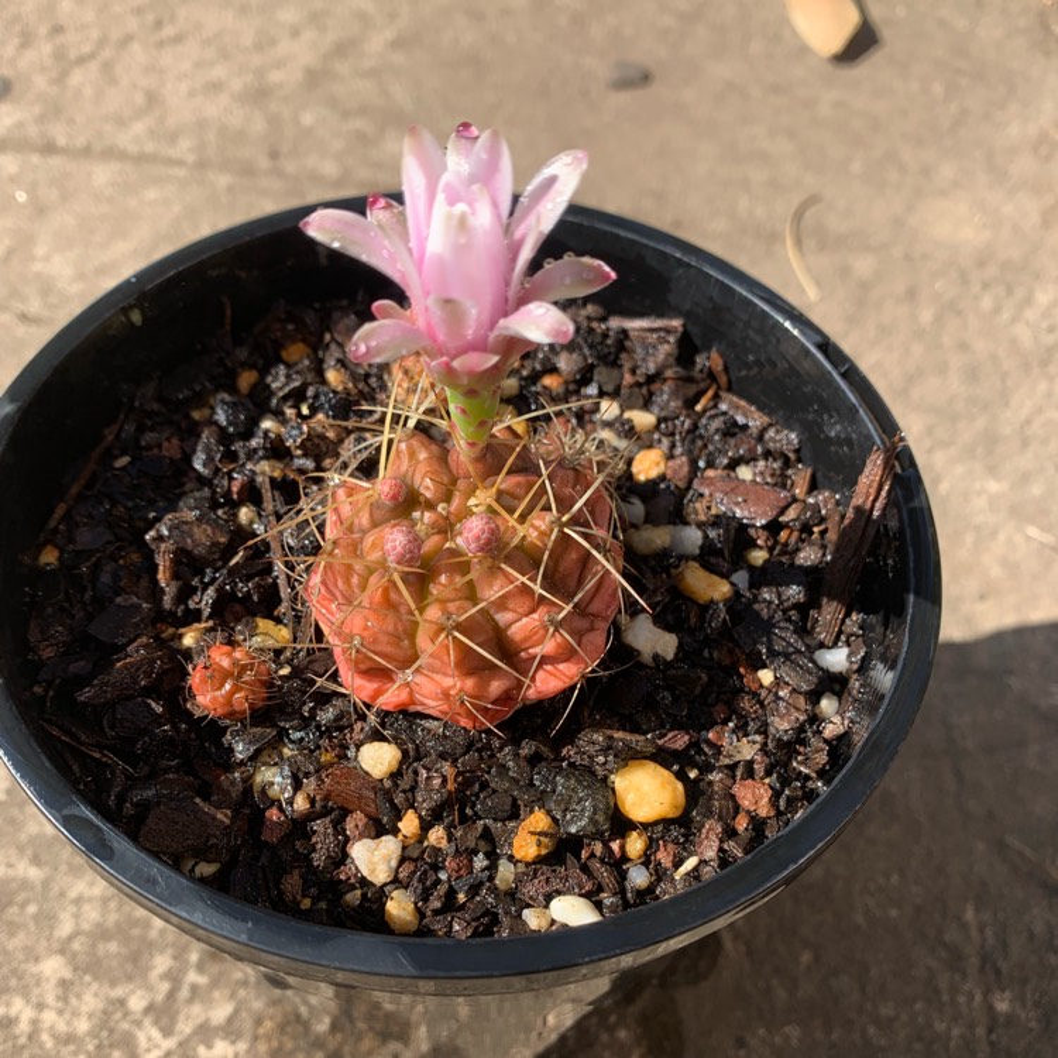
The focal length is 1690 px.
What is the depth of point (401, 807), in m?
0.266
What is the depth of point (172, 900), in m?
0.234
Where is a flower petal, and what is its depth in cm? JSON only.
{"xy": [467, 253], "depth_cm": 21.1}
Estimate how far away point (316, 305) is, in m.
0.317
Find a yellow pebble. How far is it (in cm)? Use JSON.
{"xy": [648, 792], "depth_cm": 26.4}
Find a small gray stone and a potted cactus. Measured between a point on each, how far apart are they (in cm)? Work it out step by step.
Small gray stone: at (583, 803), depth ≈ 26.2 cm
Potted cactus: at (476, 495), depth ≈ 24.5 cm
Offset in the image plane ≈ 5.0 cm
Depth offset = 26.2 - 24.5 = 1.7 cm
Distance = sqrt(offset in the image plane^2 + depth offset^2) = sqrt(5.0^2 + 1.7^2) = 5.3 cm
